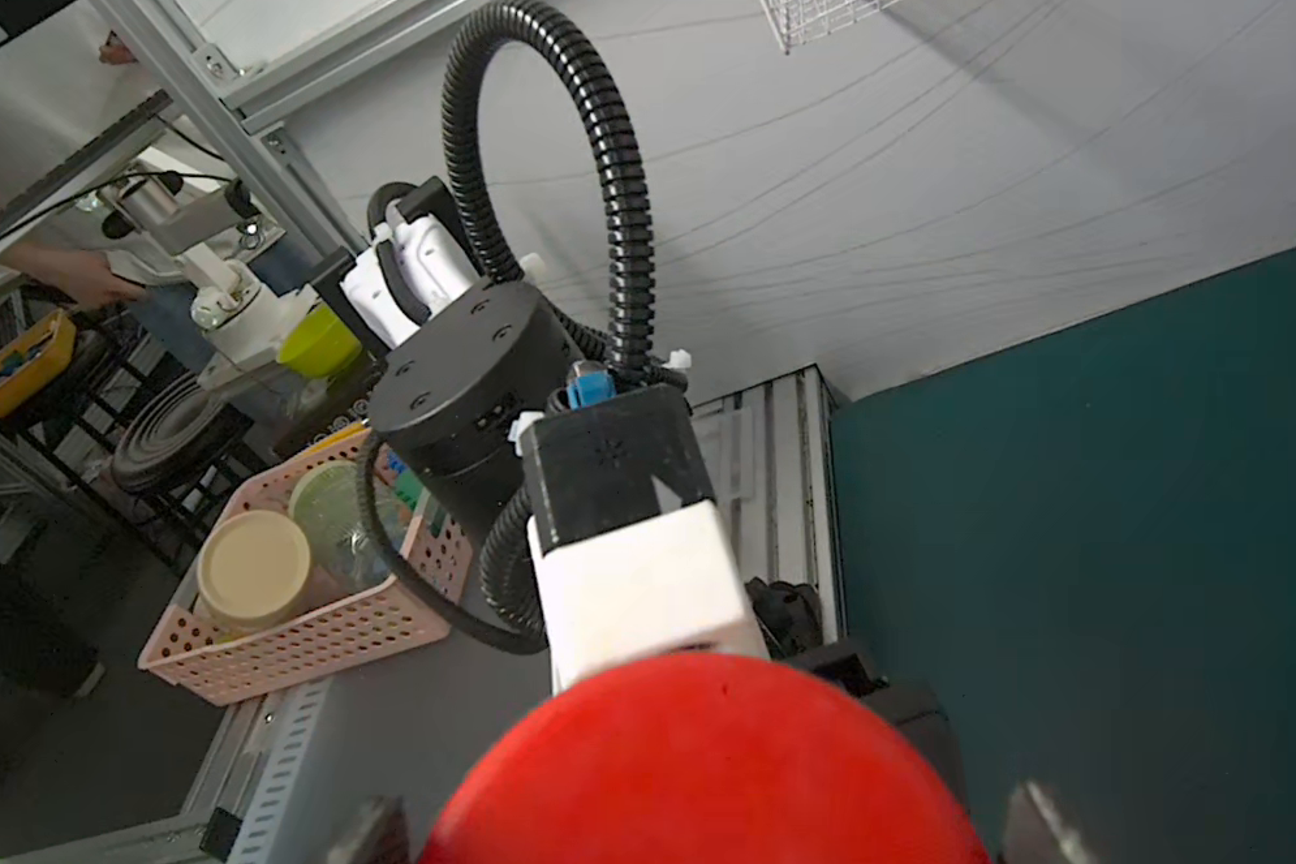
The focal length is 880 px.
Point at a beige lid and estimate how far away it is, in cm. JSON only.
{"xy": [250, 570], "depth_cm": 71.9}
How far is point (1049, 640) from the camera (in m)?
0.515
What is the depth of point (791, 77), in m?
0.628
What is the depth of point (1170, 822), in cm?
42.4
